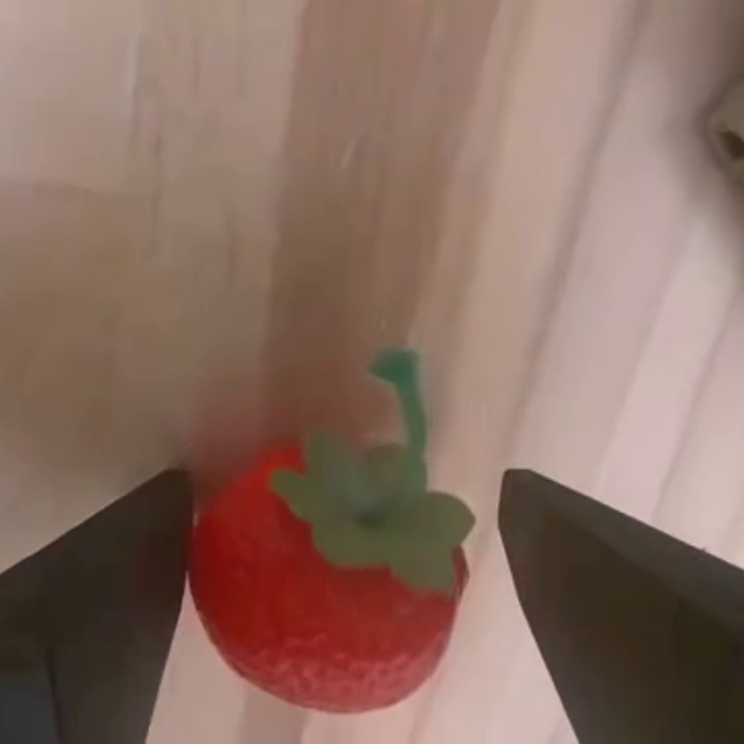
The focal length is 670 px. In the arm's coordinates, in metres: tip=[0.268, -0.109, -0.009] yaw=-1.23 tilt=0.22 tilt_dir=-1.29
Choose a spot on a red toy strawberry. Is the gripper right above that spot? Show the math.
Red toy strawberry: at (327, 579)
Where the gripper would land: (357, 490)
Gap right in the picture: about -0.011 m
Gap up in the picture: about -0.001 m
Picture right, in the arm's axes = (cos(yaw), sin(yaw)) = (cos(-1.23), sin(-1.23)) = (0.334, -0.942)
Picture up, in the arm's axes = (-sin(yaw), cos(yaw)) = (0.942, 0.334)
Move = gap right * picture right + gap up * picture up = -0.011 * (0.334, -0.942) + (-0.001) * (0.942, 0.334) = (-0.005, 0.010) m
Target = tip + move = (0.268, -0.109) + (-0.005, 0.010) = (0.263, -0.099) m
Distance to move = sqrt((-0.005)^2 + 0.010^2) = 0.011 m
Lined up (within 0.02 m)? 0.011 < 0.02, so yes
